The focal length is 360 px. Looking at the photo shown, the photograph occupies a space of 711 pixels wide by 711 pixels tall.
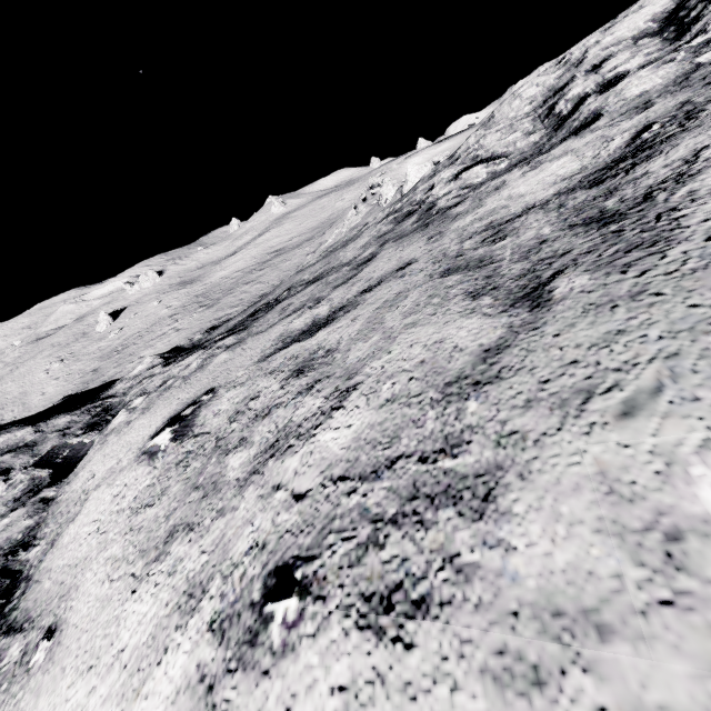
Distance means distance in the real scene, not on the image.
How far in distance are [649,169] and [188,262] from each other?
81.5 metres

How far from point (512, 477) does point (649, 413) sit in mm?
461

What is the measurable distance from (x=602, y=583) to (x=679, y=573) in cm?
17

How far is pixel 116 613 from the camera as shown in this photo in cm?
202

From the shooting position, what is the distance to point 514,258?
249 centimetres

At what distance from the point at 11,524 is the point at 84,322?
75.5 meters

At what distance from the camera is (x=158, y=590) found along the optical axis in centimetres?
193

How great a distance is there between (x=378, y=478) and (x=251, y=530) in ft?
2.49

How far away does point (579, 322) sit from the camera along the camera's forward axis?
1.56 meters

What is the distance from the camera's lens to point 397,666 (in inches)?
41.0

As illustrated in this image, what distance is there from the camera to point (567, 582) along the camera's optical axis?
3.11 ft

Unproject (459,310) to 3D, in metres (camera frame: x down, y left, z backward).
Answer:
(-0.28, -0.66, -2.25)

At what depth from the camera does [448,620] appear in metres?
1.04

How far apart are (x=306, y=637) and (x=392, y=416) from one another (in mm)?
959

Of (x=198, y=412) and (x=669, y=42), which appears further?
(x=669, y=42)

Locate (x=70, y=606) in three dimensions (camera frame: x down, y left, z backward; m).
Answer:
(1.67, 1.90, -2.37)

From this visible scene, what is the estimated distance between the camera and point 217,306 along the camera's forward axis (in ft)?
133

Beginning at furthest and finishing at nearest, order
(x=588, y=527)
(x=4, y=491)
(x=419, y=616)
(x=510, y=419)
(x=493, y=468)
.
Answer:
(x=4, y=491) > (x=510, y=419) > (x=493, y=468) > (x=419, y=616) > (x=588, y=527)

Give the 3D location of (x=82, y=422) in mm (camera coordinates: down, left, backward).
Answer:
(1075, 4360, -5684)

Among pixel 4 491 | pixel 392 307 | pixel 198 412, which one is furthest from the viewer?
pixel 4 491

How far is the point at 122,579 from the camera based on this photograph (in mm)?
2209

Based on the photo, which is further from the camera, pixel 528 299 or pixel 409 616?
pixel 528 299

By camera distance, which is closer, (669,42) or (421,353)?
(421,353)
